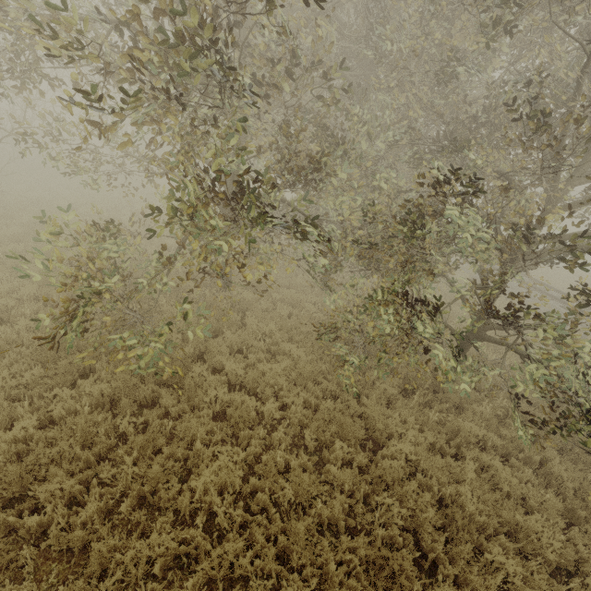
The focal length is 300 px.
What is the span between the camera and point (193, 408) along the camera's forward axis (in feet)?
20.9

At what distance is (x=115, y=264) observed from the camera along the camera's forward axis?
22.1 feet

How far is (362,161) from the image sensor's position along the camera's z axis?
603 centimetres

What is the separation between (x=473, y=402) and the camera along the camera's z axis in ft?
25.0

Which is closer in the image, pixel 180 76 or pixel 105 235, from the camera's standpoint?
pixel 180 76

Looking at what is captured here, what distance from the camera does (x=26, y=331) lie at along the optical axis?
6.91 m

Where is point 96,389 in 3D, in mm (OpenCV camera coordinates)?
(-3849, 1813, 5715)

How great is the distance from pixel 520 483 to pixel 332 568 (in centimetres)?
462

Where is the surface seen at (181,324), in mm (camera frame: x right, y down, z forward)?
(-3048, 778, 7898)

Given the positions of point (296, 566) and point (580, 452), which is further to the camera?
point (580, 452)

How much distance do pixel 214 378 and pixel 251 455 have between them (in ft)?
6.13

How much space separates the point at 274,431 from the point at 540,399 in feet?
22.5

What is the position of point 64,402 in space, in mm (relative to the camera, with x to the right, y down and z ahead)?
(-4388, 2023, 5605)

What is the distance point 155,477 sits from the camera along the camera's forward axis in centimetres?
472

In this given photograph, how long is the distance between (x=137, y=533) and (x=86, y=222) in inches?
206

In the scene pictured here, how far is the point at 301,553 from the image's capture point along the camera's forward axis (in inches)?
174

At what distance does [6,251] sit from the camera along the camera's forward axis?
385 inches

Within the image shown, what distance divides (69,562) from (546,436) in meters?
7.77

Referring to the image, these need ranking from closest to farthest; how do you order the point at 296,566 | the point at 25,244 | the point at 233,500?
the point at 296,566 → the point at 233,500 → the point at 25,244

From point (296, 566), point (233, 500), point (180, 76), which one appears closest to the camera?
point (180, 76)

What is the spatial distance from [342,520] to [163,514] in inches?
113

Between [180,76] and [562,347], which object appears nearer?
[180,76]

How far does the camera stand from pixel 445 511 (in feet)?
17.2
